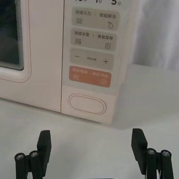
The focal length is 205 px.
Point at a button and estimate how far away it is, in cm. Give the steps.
Position in the image: (86, 104)
Opposite edges: (68, 100), (105, 107)
Size in the image = sqrt((105 - 68)**2 + (107 - 100)**2) = 38 px
True size ~ 5.7 cm
Distance from the camera = focal length * true size / size in the image = 205 * 5.7 / 38 = 30.8 cm
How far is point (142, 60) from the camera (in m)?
0.627
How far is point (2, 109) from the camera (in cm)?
34.1
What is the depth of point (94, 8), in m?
0.242
